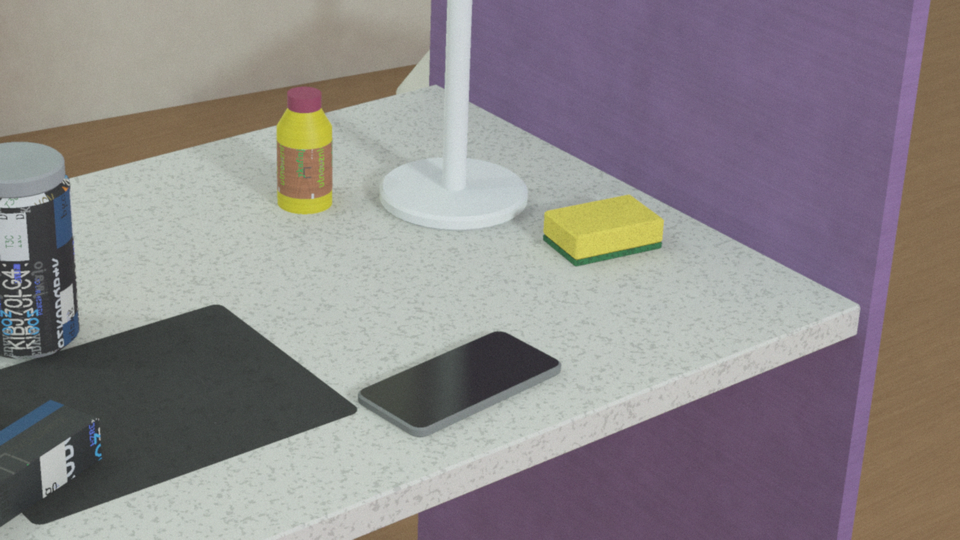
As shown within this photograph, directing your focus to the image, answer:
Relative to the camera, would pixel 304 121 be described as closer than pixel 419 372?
No

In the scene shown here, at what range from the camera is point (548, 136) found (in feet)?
6.271

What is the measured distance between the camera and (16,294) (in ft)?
4.836

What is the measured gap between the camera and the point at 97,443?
137.7 cm

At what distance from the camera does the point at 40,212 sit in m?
1.452

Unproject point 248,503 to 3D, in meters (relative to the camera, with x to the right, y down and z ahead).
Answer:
(-0.158, 0.160, 1.344)

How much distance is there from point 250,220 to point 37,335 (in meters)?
0.294

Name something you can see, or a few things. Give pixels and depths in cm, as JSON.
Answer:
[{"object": "phone", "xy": [458, 383], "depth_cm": 148.2}]

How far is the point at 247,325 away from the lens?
1.567m

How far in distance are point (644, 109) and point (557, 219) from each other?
161mm

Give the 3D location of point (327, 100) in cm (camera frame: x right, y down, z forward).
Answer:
(-31.7, -35.1, 407.4)

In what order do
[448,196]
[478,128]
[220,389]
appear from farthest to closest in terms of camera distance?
1. [478,128]
2. [448,196]
3. [220,389]

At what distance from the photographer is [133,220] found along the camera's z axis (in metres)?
1.729

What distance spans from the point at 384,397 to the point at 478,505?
0.749 metres

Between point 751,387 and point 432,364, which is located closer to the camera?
point 432,364

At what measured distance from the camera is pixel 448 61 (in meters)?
1.722

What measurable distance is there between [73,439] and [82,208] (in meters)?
0.439

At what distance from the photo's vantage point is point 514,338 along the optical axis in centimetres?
154.7
